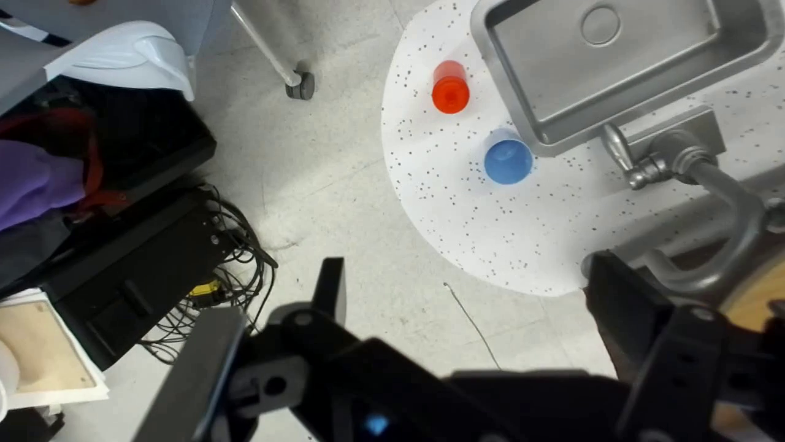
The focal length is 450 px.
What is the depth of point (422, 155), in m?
0.53
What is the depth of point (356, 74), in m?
1.05
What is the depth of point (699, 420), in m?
0.07
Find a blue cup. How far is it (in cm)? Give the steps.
Location: (508, 157)
Endpoints: (488, 174), (521, 141)
Apparent span = √((521 - 488)² + (174 - 141)²) = 47 px
Actual span ≈ 4.4 cm
Distance from the camera = focal length · actual span / apparent span = 450 · 4.4 / 47 = 42.1 cm
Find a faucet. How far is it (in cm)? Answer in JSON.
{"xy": [679, 158], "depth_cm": 41.6}
